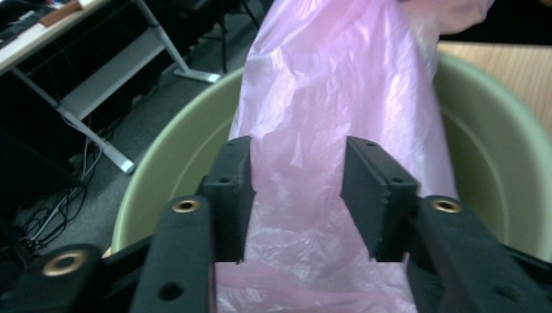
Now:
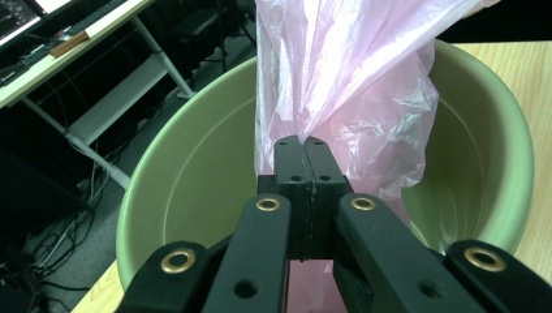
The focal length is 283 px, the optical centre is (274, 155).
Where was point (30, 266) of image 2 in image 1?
[21, 240]
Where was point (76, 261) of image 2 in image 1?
[68, 236]
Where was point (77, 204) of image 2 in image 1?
[69, 179]
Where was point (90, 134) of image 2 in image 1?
[83, 109]
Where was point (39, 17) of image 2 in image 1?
out of view
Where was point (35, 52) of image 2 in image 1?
[24, 19]
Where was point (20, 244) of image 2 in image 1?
[11, 216]
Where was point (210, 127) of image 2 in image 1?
[212, 131]
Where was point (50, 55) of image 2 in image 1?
[40, 24]
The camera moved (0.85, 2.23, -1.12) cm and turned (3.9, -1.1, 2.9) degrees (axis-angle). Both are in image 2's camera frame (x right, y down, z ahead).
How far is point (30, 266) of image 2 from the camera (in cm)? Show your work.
Match in image 1: (21, 240)
Lens distortion: small
With the camera's turn undone = (21, 240) rotated by (-3.9, 1.1, -2.9) degrees = (30, 273)
Disparity in y = 273 − 266 = 7 px, too small to triangulate
Depth by eye ≈ 143.0 cm
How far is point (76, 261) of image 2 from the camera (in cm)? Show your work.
Match in image 1: (68, 236)
Lens distortion: small
With the camera's turn undone = (68, 236) rotated by (-3.9, 1.1, -2.9) degrees = (76, 266)
Disparity in y = 266 − 261 = 5 px, too small to triangulate
Depth by eye ≈ 141.4 cm
